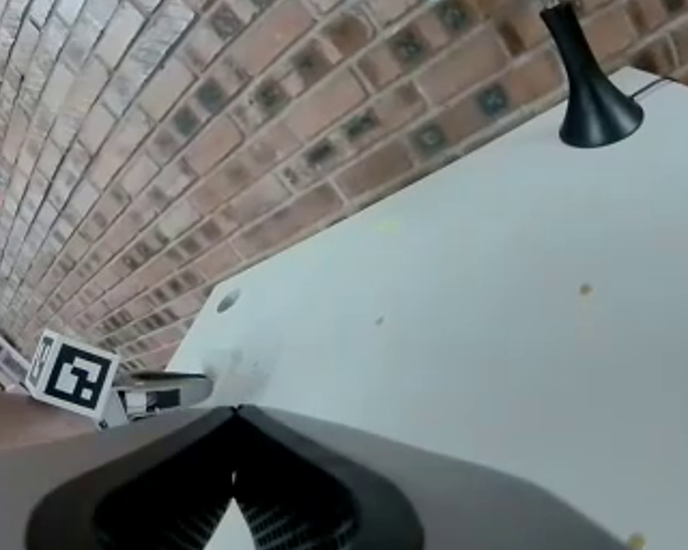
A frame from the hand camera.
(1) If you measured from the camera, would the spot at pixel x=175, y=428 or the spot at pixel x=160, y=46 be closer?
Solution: the spot at pixel x=175, y=428
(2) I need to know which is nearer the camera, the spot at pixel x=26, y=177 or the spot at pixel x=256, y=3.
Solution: the spot at pixel x=256, y=3
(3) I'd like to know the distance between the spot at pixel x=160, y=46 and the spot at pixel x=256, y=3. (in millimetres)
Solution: about 169 millimetres
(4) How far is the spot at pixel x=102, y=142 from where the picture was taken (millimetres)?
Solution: about 476 millimetres
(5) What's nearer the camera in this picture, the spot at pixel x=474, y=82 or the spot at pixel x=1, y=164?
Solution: the spot at pixel x=474, y=82
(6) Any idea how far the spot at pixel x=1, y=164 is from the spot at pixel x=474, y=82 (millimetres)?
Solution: about 1071 millimetres
